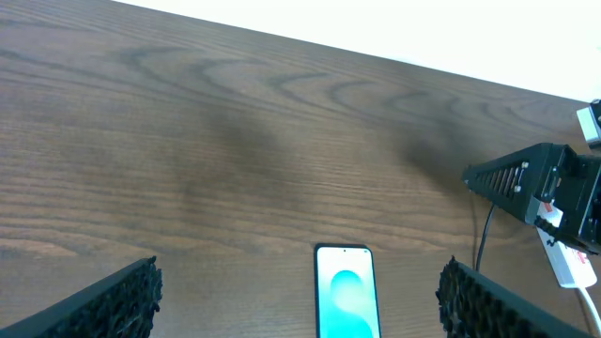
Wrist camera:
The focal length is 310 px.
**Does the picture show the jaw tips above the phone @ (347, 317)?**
yes

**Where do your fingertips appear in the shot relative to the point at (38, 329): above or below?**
above

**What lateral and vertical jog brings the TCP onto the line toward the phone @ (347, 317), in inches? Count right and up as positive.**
2, -9

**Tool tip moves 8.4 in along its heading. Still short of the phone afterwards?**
no

